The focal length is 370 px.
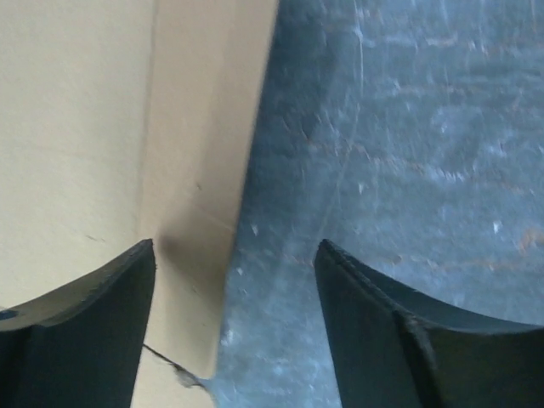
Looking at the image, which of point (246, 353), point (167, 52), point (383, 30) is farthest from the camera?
point (246, 353)

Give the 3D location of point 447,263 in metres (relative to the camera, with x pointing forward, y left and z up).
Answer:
(0.199, -0.091, -0.031)

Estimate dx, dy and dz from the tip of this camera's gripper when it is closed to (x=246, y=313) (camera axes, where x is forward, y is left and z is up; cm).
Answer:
(5.0, -0.1, -4.2)

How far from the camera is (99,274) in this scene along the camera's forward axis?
10.0 centimetres

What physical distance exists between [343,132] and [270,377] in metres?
0.140

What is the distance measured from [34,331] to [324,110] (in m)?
0.155

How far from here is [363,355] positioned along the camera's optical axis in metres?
0.095

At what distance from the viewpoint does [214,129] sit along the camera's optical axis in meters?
0.157

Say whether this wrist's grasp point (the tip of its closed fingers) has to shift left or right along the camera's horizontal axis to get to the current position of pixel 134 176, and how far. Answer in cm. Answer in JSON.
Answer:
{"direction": "left", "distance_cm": 4.7}

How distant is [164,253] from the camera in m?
0.173

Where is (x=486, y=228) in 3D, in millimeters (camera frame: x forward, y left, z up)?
(197, -109, -12)

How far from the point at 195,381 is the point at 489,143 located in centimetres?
19.9

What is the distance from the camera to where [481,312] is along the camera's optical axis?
0.205 meters

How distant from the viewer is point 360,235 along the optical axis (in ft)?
0.637

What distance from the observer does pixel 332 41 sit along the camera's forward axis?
6.95 inches

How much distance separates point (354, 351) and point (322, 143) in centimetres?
10.9

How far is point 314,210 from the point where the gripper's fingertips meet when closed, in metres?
0.057

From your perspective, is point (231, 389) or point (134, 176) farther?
point (231, 389)

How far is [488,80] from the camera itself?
0.184 meters

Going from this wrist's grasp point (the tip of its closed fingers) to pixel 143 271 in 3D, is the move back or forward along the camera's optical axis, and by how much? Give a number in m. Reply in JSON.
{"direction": "back", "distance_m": 0.024}

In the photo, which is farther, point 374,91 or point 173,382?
point 173,382

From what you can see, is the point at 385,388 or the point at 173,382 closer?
the point at 385,388

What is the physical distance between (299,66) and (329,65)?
0.014m

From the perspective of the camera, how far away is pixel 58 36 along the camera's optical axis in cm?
15.2

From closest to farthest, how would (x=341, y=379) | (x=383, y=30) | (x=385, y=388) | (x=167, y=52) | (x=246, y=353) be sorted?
(x=385, y=388)
(x=341, y=379)
(x=167, y=52)
(x=383, y=30)
(x=246, y=353)

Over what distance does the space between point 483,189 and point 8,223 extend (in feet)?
0.765

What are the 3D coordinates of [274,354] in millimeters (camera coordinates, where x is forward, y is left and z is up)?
(204, -1, -84)
